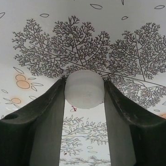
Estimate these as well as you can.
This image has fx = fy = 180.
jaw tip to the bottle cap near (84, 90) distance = 0.6 inches
